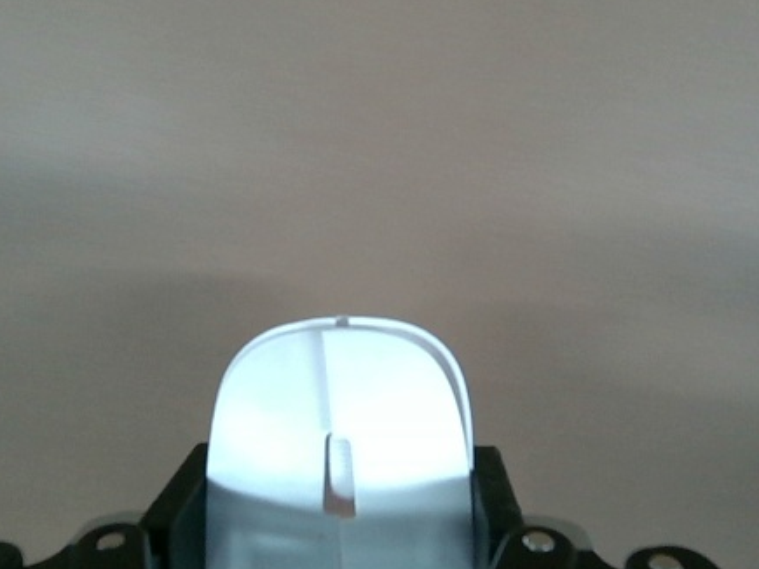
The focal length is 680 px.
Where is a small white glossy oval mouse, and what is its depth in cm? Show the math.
Position in the image: (342, 493)
Endpoints: (210, 488), (470, 486)
Apparent size = sqrt((470 - 210)^2 + (488 - 486)^2) = 260 px
Actual size: about 5.2 cm
Distance from the camera = focal length * actual size / apparent size = 680 * 5.2 / 260 = 13.6 cm
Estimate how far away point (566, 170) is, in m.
0.249
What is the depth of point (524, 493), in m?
0.259
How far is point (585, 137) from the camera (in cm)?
24.8
